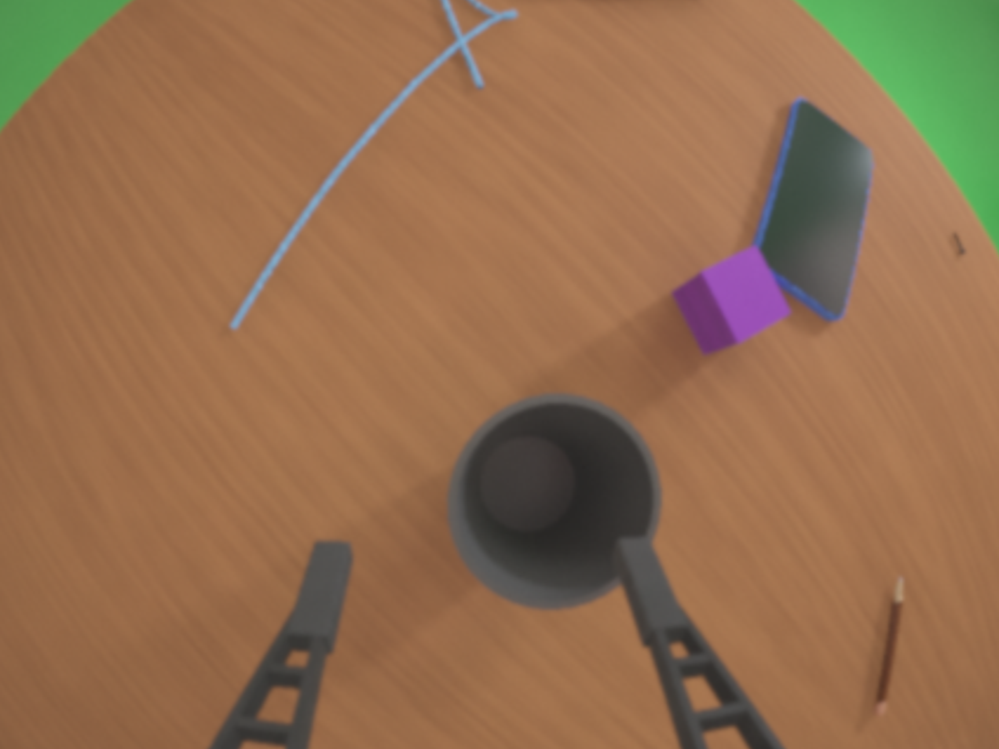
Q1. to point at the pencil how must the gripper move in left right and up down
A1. I'd say 26.9 cm right and 15.0 cm down.

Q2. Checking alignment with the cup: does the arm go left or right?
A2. Right for the cup.

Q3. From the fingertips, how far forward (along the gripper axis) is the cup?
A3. The cup: 9.3 cm.

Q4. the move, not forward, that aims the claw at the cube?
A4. It needs 11.6 cm right and 4.1 cm up.

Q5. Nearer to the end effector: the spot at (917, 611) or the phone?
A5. The phone is closer.

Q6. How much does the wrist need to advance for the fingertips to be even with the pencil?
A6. It's 3.7 cm.

